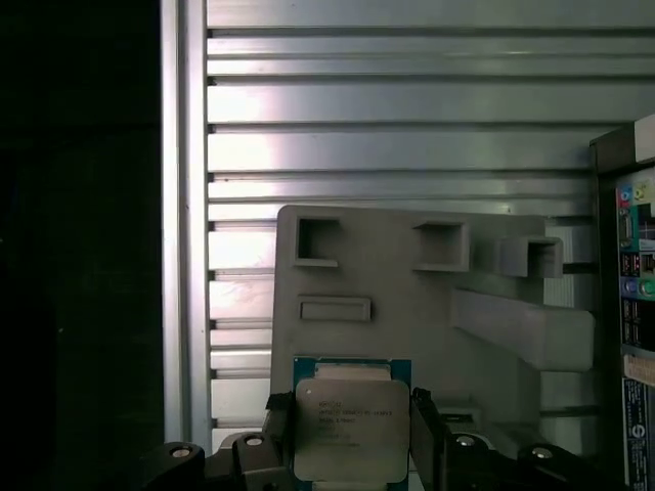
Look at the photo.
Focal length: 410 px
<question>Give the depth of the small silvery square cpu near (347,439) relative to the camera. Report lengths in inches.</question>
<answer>5.8 inches</answer>
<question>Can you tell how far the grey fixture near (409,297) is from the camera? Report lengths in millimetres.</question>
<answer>325 millimetres</answer>
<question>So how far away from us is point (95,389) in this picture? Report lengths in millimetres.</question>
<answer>1121 millimetres</answer>
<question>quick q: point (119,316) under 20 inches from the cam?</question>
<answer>No</answer>
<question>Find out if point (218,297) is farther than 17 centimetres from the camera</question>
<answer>Yes</answer>
